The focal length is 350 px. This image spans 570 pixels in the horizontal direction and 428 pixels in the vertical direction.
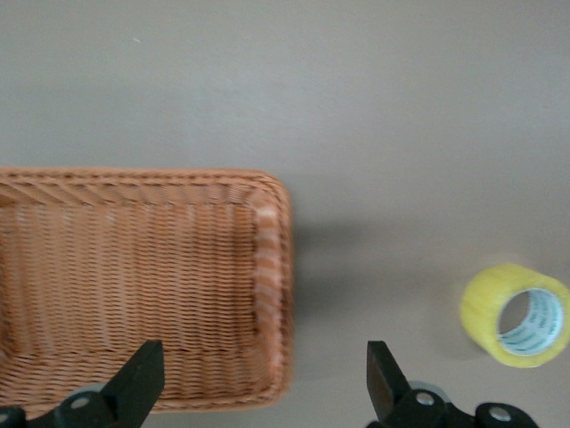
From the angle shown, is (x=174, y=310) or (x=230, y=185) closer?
(x=230, y=185)

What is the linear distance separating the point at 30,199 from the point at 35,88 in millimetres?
115

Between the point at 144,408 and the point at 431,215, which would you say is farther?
the point at 431,215

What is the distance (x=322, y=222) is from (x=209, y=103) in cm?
18.0

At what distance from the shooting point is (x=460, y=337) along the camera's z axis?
430mm

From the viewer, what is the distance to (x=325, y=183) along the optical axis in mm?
391

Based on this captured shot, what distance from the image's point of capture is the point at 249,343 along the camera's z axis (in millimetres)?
402

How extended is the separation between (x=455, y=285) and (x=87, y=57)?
487 mm

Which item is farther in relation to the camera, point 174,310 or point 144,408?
point 174,310

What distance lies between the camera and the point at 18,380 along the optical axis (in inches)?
14.24

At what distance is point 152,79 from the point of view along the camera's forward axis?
1.190 feet

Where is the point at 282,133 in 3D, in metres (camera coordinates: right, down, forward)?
(-0.006, -0.093, 0.380)

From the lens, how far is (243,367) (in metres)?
0.384

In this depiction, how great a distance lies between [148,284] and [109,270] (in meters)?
0.044

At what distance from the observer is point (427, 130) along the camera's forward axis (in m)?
0.392

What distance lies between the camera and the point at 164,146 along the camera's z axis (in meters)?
0.373

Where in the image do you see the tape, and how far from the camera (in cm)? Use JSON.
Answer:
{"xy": [517, 316], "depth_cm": 43.2}

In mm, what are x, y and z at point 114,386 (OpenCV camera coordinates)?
(-58, 57, 115)
